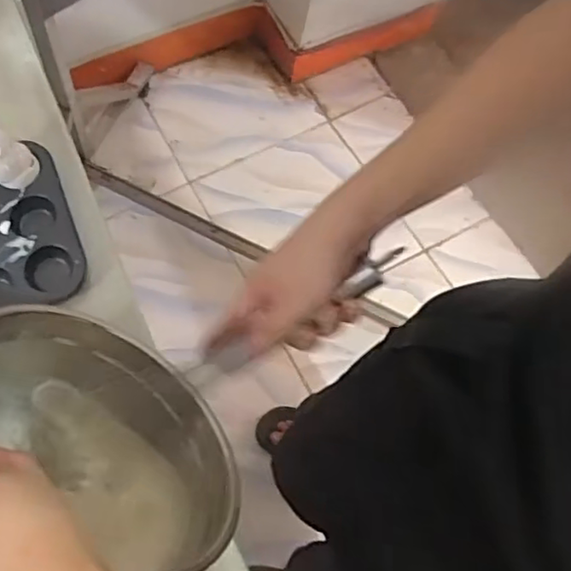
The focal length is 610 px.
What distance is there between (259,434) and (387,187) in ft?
2.984

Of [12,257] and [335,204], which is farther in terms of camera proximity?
[12,257]

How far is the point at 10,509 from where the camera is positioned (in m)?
0.297

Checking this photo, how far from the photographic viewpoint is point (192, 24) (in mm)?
1388

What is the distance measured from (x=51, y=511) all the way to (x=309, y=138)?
132.0 centimetres

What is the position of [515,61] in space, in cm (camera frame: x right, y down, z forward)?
(12.9, -12.9, 36.5)

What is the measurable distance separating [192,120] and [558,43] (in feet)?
4.036

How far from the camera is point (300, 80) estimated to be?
5.076 feet

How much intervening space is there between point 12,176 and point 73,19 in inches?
31.11

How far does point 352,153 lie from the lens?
1.521 m

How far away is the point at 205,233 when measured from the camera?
1.339 meters

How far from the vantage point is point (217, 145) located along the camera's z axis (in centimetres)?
148.2

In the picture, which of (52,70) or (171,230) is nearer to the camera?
(52,70)

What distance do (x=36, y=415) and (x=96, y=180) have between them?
90.6cm

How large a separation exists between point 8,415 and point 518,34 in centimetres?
47.4

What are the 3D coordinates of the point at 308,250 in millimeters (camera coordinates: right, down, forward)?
(14, -25, 428)

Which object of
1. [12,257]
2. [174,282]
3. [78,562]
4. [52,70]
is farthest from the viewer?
[174,282]

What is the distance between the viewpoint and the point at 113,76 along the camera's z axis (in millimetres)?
1436

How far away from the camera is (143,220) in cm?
142.4

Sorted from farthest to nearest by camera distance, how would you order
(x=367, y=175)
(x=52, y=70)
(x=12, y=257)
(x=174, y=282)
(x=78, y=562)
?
(x=174, y=282) > (x=52, y=70) > (x=12, y=257) > (x=367, y=175) > (x=78, y=562)

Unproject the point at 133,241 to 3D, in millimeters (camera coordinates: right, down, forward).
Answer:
(-365, -105, 1433)

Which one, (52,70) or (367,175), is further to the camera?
(52,70)

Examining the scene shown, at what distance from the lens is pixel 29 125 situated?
2.153 feet
